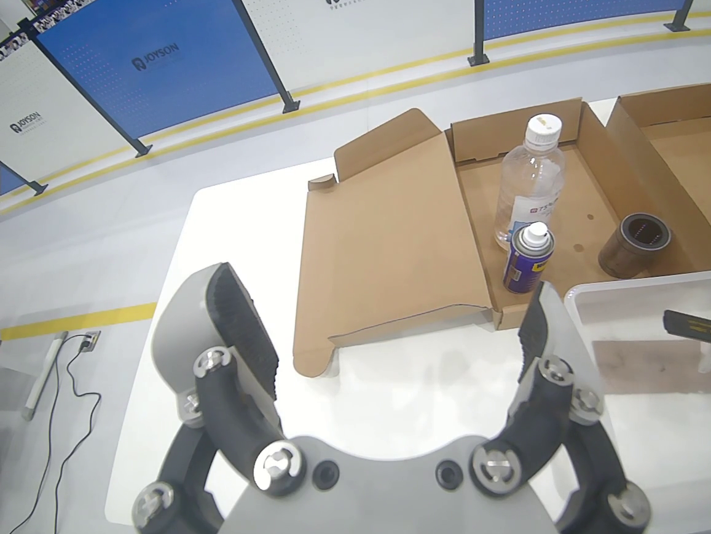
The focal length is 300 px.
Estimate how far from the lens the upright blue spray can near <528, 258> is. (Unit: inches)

~12.2 in.

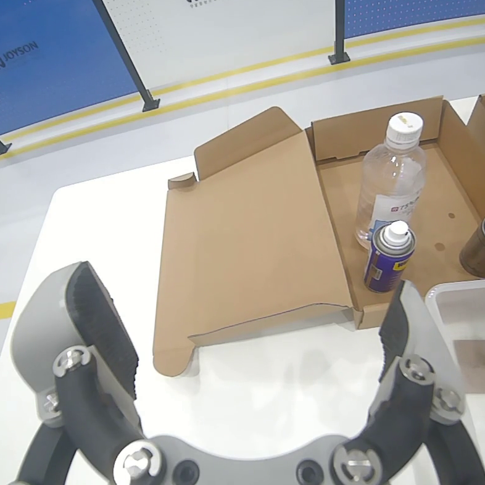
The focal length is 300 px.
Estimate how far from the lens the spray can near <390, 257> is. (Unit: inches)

~12.1 in.

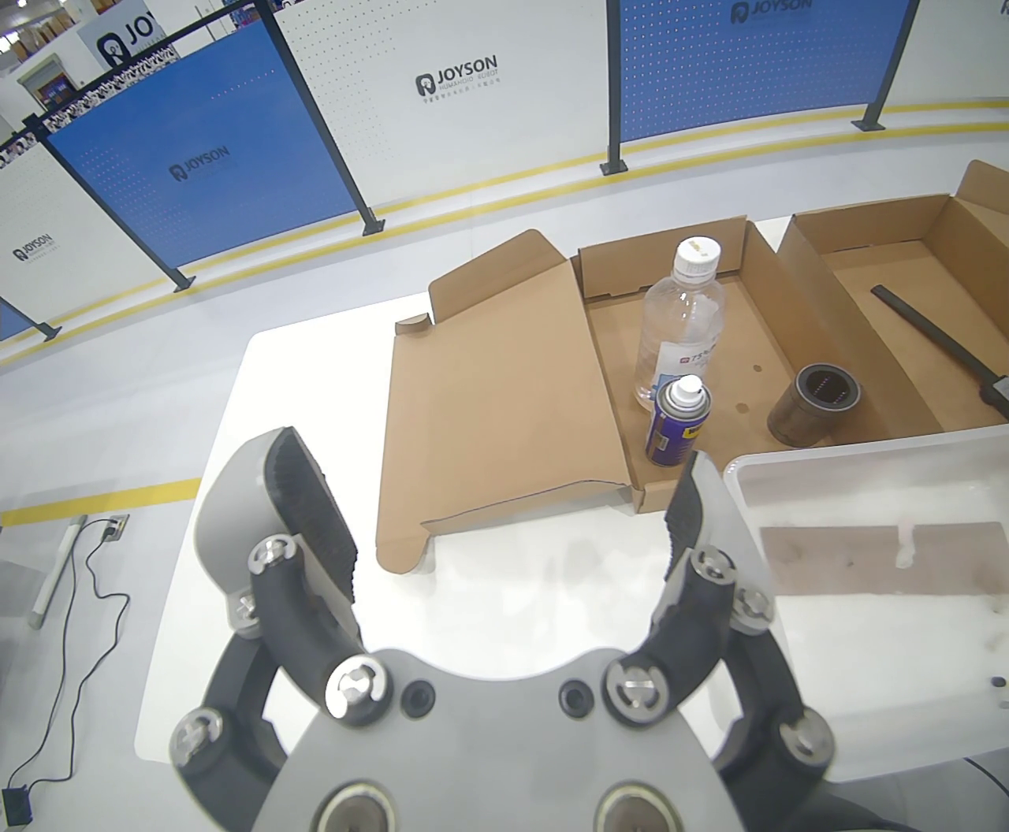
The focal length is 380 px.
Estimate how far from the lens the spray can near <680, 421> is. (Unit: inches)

~12.1 in.

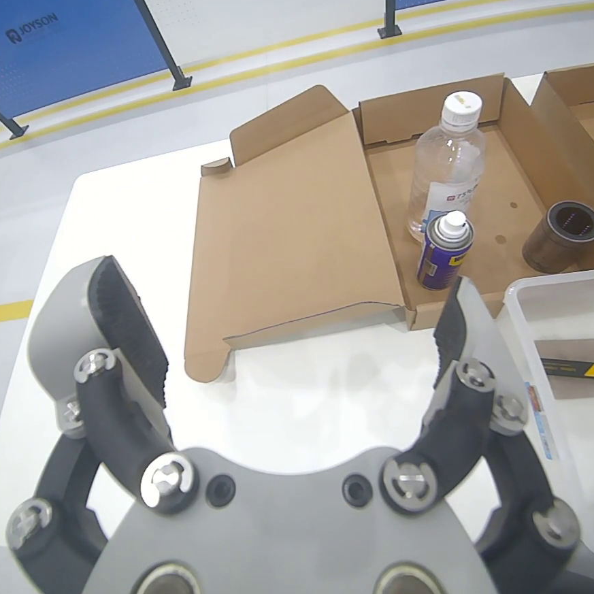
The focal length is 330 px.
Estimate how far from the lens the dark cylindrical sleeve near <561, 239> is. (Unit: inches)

~12.3 in.

